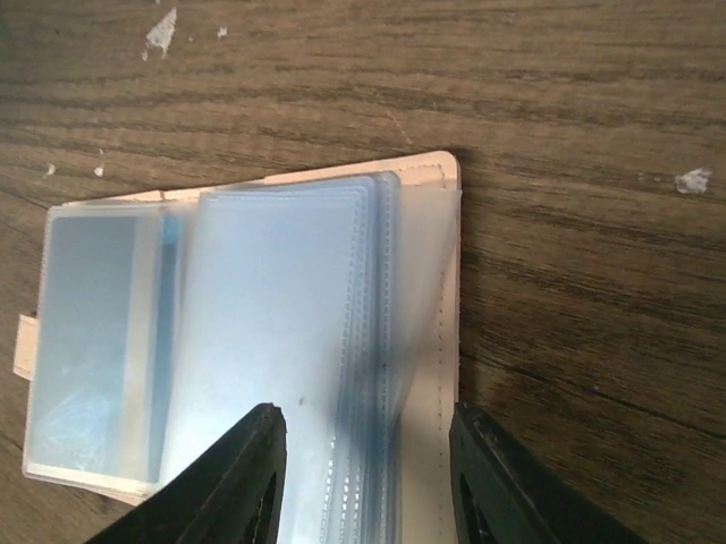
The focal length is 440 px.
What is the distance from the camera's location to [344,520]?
0.106m

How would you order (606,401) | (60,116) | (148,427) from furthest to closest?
(60,116) > (148,427) > (606,401)

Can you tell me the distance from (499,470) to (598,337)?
0.142 feet

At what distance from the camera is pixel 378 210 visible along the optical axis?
10.9 centimetres

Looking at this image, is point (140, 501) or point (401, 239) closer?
point (401, 239)

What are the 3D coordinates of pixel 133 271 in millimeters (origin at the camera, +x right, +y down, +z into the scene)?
(-76, 0, 147)

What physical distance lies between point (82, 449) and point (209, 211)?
3.64 inches

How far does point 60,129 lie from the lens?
18.8cm

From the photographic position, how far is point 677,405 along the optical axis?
0.288 ft

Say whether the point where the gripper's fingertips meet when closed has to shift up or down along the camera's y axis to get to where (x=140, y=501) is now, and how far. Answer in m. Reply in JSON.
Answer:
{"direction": "down", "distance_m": 0.040}

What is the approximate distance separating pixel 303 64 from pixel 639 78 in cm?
9.1

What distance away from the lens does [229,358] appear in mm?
123

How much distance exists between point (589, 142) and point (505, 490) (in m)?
0.076

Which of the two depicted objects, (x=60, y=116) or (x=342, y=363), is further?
(x=60, y=116)

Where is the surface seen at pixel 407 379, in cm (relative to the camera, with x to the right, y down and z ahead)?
(1.1, 2.5, 10.5)

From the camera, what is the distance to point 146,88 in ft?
0.545

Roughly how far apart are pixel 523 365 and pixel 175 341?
0.337ft

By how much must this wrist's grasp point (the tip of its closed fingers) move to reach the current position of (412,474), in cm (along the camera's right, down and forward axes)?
(1.1, 1.3, 0.9)

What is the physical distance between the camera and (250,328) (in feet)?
0.396

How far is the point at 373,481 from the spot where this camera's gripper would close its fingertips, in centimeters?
1.8

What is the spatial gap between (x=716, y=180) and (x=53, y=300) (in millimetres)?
193

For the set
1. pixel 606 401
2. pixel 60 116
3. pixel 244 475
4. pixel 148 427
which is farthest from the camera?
pixel 60 116

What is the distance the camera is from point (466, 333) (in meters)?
0.107

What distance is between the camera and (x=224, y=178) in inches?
5.71

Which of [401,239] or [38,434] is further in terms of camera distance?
[38,434]

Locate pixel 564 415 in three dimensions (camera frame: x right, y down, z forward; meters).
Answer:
(0.045, 0.031, 0.096)

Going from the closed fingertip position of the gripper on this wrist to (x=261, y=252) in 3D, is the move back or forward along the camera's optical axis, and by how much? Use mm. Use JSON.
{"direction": "forward", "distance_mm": 26}
